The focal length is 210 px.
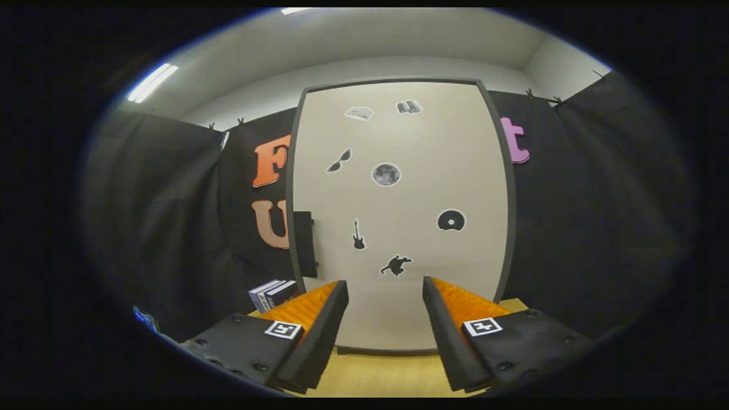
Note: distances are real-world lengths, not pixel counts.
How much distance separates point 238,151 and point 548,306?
73.51 inches

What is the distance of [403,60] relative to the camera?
1.04 metres

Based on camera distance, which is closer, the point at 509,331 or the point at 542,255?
the point at 509,331

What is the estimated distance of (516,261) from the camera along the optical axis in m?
0.66

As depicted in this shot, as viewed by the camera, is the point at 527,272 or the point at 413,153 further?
the point at 527,272

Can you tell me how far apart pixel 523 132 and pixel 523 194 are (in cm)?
31.6

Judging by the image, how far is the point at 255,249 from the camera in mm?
985

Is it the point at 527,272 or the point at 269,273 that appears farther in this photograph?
the point at 269,273

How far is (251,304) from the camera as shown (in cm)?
93.5

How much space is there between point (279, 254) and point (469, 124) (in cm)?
99.5

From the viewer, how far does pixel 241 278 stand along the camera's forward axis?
0.95 m

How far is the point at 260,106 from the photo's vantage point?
3.916 feet

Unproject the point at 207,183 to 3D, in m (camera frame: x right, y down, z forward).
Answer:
(-0.895, -0.143, 0.938)

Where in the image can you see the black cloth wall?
(163, 228)

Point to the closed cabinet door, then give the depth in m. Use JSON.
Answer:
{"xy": [402, 215], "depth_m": 0.303}

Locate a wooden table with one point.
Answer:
[386,375]

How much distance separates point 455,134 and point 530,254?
2.410ft

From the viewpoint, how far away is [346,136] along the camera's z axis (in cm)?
32.8

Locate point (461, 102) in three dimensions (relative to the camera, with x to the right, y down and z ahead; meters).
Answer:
(0.161, -0.205, 0.293)

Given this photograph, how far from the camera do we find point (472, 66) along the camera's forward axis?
997 mm
